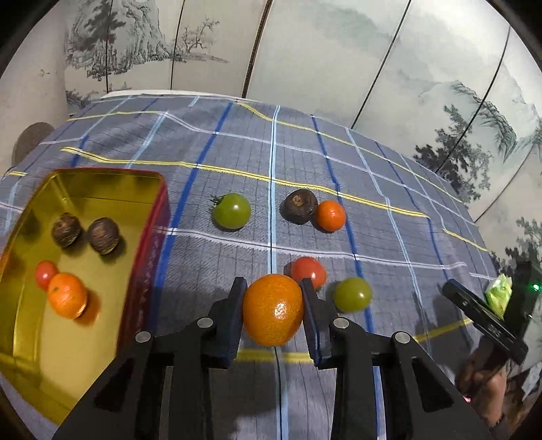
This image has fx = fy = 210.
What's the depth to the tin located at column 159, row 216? 16.0 cm
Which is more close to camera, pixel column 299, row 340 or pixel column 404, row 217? pixel column 299, row 340
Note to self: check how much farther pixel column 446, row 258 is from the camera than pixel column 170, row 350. 22.3 cm
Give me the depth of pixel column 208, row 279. 17.5 cm
